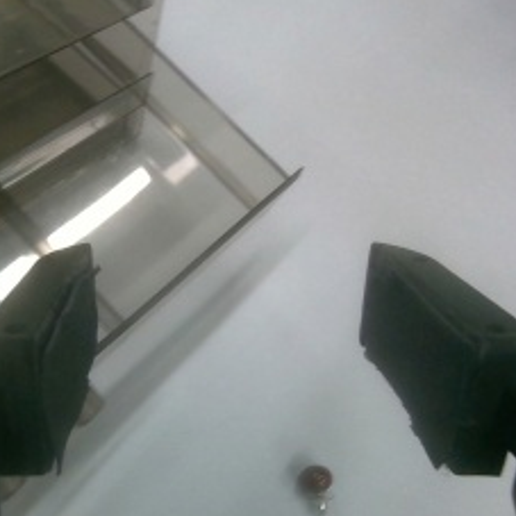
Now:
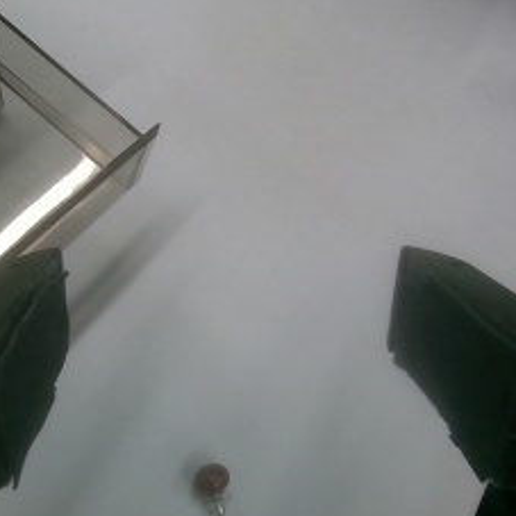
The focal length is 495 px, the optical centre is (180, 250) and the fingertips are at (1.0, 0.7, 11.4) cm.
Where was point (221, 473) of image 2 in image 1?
[326, 474]
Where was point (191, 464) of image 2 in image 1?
[296, 464]
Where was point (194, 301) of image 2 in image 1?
[300, 319]
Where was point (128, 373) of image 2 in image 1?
[242, 379]
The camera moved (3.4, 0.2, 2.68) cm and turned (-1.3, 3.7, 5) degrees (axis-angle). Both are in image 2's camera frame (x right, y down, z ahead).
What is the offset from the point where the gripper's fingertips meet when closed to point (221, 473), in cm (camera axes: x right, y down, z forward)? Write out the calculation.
In image 1: (326, 474)
Lens distortion: small
With the camera's turn undone = (326, 474) rotated by (1.3, -3.7, -5) degrees = (309, 445)
Shift in x = 309 − 221 = 88 px
Pixels from centre = 309 − 180 = 129 px
Depth = (focal length × move right − pixels from centre × move ahead) / shift = (495 × 3.4 − 129 × 2.68) / 88 = (1683 − 345.72) / 88 = 1337.28 / 88 = 15.2 cm
Right of the camera = (x − centre x) × depth / focal length = (221 − 180) × 15.2 / 495 = 1.3 cm
Down from the camera = (y − centre y) × depth / focal length = (473 − 250) × 15.2 / 495 = 6.8 cm
Offset = (right, down, depth) − fingertips = (1.3, 6.8, 15.2) − (1.0, 0.7, 11.4) = (0.3, 6.1, 3.8) cm
Would the fingertips close on that exact spot? no
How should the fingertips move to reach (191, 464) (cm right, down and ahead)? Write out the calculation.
In image 1: (296, 464)
Lens distortion: small
With the camera's turn undone = (296, 464) rotated by (1.3, -3.7, -5) degrees = (279, 439)
Shift in x = 279 − 191 = 88 px
Pixels from centre = 279 − 180 = 99 px
Depth = (focal length × move right − pixels from centre × move ahead) / shift = (495 × 3.4 − 99 × 2.68) / 88 = (1683 − 265.32) / 88 = 1417.68 / 88 = 16.1 cm
Right of the camera = (x − centre x) × depth / focal length = (191 − 180) × 16.1 / 495 = 0.4 cm
Down from the camera = (y − centre y) × depth / focal length = (464 − 250) × 16.1 / 495 = 7.0 cm
Offset = (right, down, depth) − fingertips = (0.4, 7.0, 16.1) − (1.0, 0.7, 11.4) = (-0.6, 6.3, 4.7) cm
Would the fingertips close on that exact spot? no
